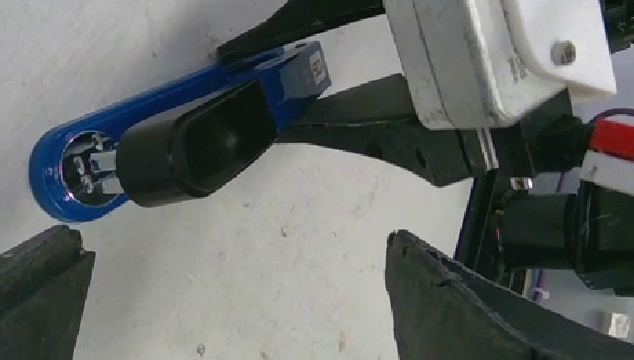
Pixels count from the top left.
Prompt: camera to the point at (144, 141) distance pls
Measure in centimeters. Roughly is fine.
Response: 18 centimeters

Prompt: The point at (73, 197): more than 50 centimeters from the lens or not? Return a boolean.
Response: false

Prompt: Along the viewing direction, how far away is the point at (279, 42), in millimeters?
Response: 249 millimeters

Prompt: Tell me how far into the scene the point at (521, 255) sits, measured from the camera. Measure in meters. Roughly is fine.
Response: 0.50 meters

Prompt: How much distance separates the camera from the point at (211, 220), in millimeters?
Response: 273 millimeters

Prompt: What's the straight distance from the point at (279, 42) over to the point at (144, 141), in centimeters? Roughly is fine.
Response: 9 centimeters

